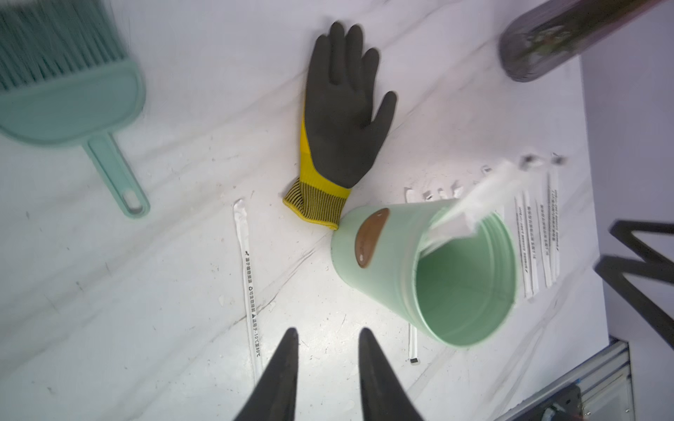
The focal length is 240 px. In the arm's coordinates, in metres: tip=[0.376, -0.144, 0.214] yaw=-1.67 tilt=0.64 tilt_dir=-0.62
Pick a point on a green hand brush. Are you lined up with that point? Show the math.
Green hand brush: at (71, 81)
Going straight down, the gripper lands at: (274, 267)
Offset right in the picture ≈ -0.181 m
Offset up in the picture ≈ 0.167 m
Picture right, in the arm's axes = (cos(yaw), sin(yaw)) = (cos(-1.67), sin(-1.67)) = (-0.099, -0.995)
Picture up, in the arm's axes = (-sin(yaw), cos(yaw)) = (0.995, -0.099)
Move = offset right × picture right + offset up × picture up = -0.181 × (-0.099, -0.995) + 0.167 × (0.995, -0.099) = (0.184, 0.164) m
Goal = tip + move = (0.376, -0.144) + (0.184, 0.164) = (0.560, 0.020) m
Distance to move = √(0.184² + 0.164²) = 0.246 m
Lined up (within 0.02 m)? 0.246 ≥ 0.02, so no
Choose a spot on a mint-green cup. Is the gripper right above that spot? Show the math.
Mint-green cup: at (450, 291)
Going straight down, the gripper lands at: (274, 267)
Offset right in the picture ≈ 0.165 m
Offset up in the picture ≈ -0.020 m
Picture right, in the arm's axes = (cos(yaw), sin(yaw)) = (cos(-1.67), sin(-1.67)) = (-0.099, -0.995)
Picture up, in the arm's axes = (-sin(yaw), cos(yaw)) = (0.995, -0.099)
Move = offset right × picture right + offset up × picture up = 0.165 × (-0.099, -0.995) + (-0.020) × (0.995, -0.099) = (-0.036, -0.162) m
Goal = tip + move = (0.376, -0.144) + (-0.036, -0.162) = (0.340, -0.306) m
Distance to move = √((-0.036)² + (-0.162)²) = 0.166 m
Lined up (within 0.02 m)? 0.166 ≥ 0.02, so no
